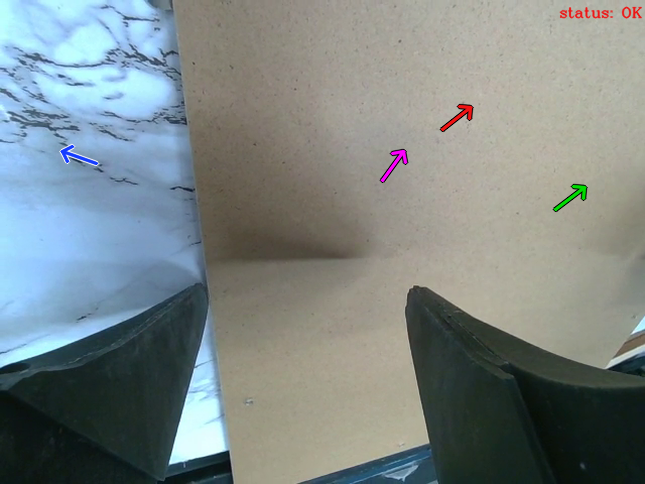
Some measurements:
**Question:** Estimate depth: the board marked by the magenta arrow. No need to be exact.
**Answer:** 15 cm.

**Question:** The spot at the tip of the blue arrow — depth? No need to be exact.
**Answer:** Roughly 11 cm.

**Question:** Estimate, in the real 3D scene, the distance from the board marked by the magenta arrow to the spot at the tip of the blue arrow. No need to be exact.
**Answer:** I'd say 11 cm.

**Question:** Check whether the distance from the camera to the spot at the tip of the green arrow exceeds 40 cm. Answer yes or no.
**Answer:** No

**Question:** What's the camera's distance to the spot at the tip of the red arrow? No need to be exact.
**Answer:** 15 cm.

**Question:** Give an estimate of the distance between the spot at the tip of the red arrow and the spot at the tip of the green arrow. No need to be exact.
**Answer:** Somewhere around 9 cm.

